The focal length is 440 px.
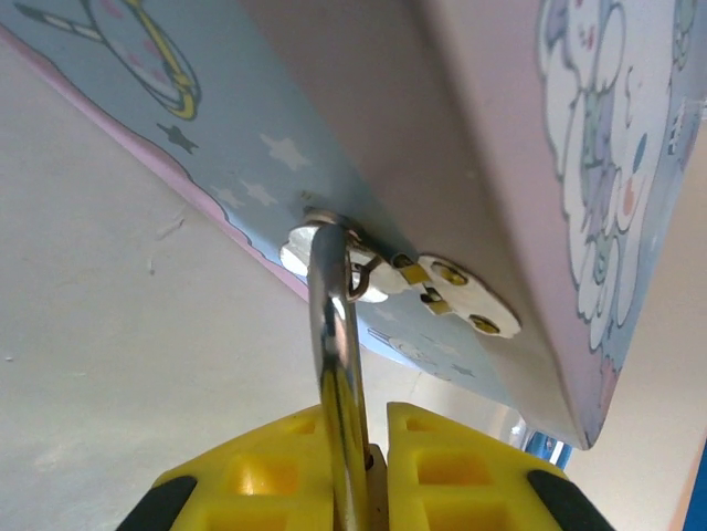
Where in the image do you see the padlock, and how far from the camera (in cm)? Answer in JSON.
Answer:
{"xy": [335, 332], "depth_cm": 5.7}

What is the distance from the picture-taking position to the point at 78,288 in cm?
8.2

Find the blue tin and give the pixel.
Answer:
(363, 122)

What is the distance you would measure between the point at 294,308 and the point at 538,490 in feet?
0.268

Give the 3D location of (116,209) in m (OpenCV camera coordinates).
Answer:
(-0.046, -0.011, 0.084)

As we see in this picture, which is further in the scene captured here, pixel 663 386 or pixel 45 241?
pixel 663 386

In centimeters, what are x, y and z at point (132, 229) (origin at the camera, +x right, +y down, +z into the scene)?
(-4.5, -0.7, 8.7)

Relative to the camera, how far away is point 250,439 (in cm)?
7.5

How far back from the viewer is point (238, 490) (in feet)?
0.218

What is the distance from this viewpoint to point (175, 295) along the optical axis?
3.82 inches

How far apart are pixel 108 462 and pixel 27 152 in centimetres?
6.5

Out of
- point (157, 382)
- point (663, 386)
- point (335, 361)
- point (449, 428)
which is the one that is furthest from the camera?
point (663, 386)

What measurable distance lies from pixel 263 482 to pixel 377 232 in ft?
0.151

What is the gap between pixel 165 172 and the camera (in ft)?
0.275

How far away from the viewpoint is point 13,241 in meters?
0.073

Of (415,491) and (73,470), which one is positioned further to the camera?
(73,470)

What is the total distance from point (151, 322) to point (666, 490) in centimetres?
66.4

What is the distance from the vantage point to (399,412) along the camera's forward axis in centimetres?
8.5

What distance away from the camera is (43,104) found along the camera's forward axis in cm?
7.2
